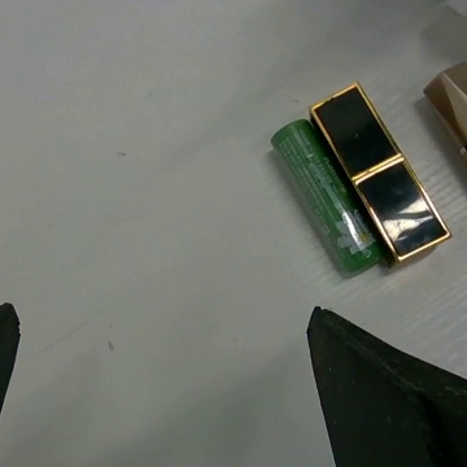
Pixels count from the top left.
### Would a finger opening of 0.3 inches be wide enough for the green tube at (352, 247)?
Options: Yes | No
No

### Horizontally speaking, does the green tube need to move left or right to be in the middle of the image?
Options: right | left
left

